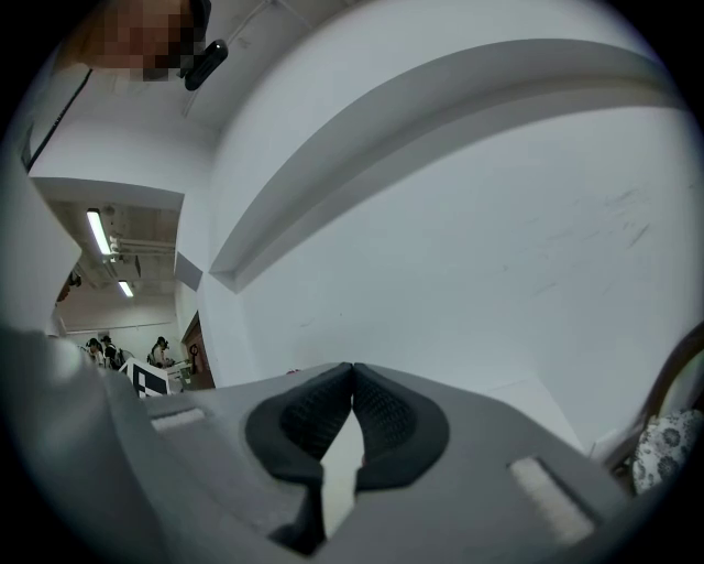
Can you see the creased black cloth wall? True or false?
false
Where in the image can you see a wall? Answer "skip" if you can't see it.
(495, 220)
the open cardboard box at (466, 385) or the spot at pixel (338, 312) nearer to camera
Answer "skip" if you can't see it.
skip
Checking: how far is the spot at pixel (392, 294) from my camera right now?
0.414 m from the camera.
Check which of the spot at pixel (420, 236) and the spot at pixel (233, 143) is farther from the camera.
The more distant is the spot at pixel (233, 143).
